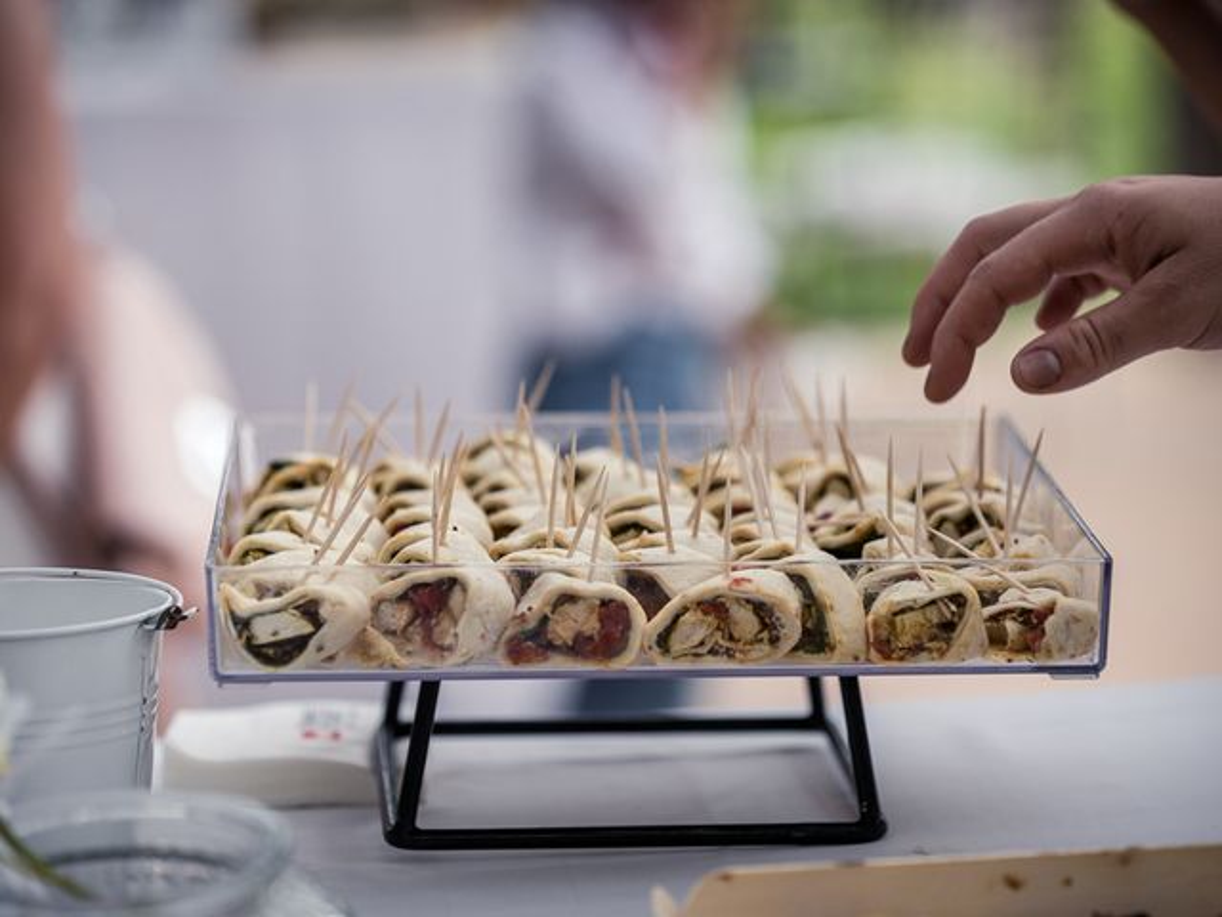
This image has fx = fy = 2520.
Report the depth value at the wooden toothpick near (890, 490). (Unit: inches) Approximately 37.2 inches
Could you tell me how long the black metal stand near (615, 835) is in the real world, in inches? Approximately 7.1 inches
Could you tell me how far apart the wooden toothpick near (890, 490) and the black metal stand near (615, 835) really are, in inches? Approximately 6.5 inches
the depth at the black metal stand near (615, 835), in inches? Approximately 36.0 inches
